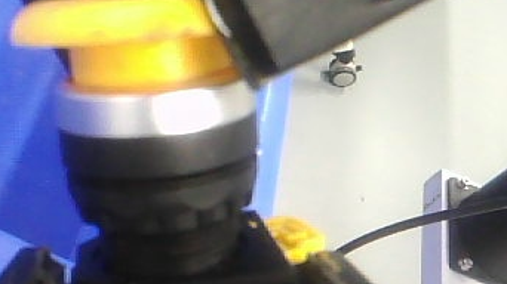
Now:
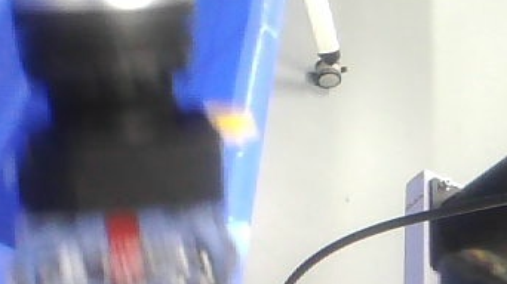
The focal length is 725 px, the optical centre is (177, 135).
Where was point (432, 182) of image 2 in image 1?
[450, 182]
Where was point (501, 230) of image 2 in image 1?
out of view
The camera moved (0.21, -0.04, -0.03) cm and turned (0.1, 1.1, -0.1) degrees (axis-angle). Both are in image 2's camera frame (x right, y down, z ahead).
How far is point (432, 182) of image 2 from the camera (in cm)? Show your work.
Match in image 1: (450, 182)
Lens distortion: small
Corrected for the turn = (450, 182) rotated by (-0.1, -1.1, 0.1) degrees = (434, 183)
Parallax in x = 434 - 432 = 2 px, too small to triangulate
Estimated depth: about 54.2 cm
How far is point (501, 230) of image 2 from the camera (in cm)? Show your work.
Match in image 1: out of view, so can't triangulate
Estimated depth: about 48.2 cm
